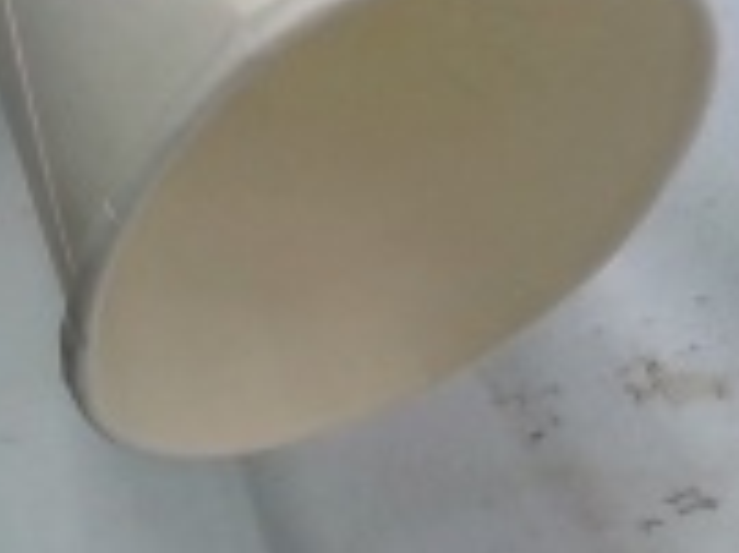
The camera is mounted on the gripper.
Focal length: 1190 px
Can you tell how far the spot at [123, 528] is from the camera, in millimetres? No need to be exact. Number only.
213
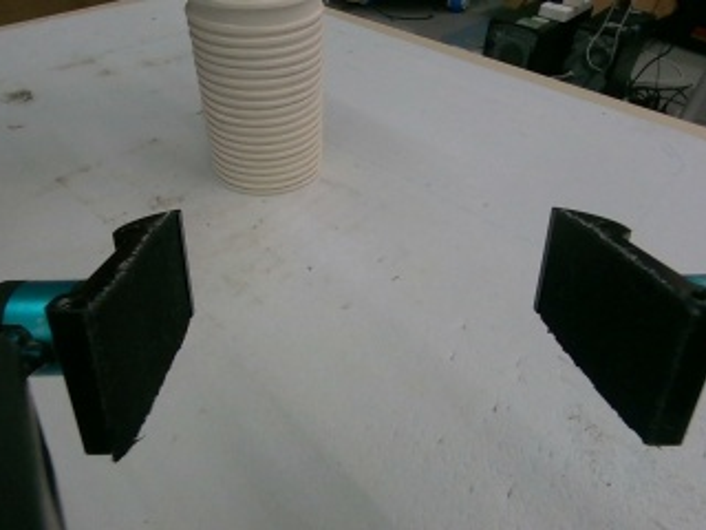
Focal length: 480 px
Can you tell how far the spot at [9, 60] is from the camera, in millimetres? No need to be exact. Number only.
426
